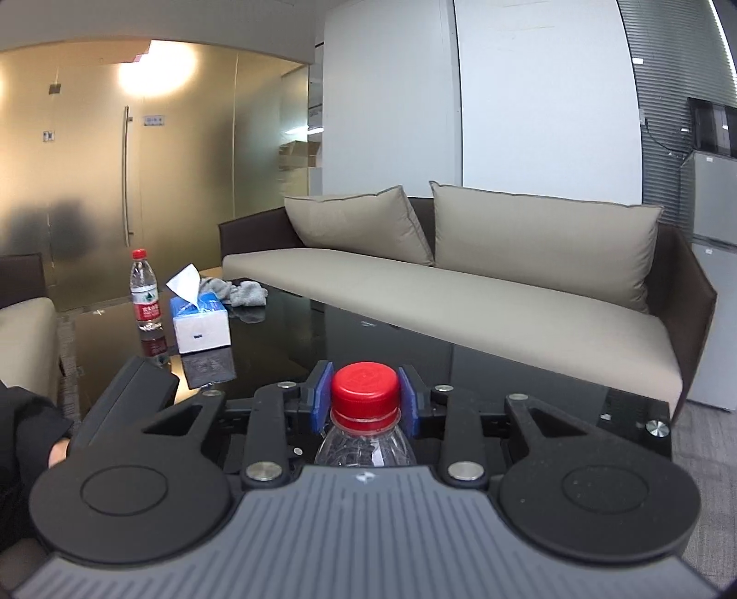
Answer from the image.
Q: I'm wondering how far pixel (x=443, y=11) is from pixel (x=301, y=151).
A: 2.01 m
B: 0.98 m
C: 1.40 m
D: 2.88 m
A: D: 2.88 m
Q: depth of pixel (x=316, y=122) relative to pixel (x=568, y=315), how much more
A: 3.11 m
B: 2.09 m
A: A: 3.11 m
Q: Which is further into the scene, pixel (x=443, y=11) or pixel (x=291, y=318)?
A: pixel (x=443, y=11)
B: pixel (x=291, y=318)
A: A: pixel (x=443, y=11)
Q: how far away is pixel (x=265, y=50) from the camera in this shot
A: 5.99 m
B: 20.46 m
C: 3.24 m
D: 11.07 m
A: C: 3.24 m
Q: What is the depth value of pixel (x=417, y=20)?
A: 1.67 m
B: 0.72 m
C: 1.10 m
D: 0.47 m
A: A: 1.67 m
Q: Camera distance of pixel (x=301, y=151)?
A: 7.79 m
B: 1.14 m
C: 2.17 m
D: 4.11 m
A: D: 4.11 m
